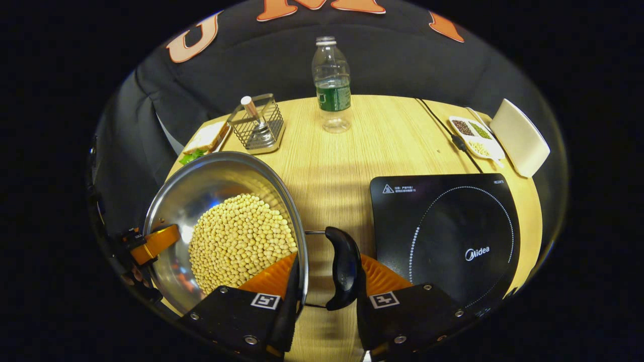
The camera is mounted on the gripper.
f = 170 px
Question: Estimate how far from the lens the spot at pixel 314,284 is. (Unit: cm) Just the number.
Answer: 16.1

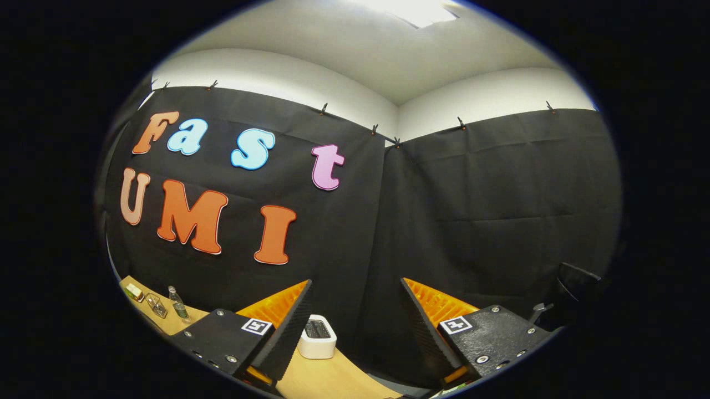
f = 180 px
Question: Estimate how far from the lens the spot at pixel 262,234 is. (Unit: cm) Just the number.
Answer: 71.8

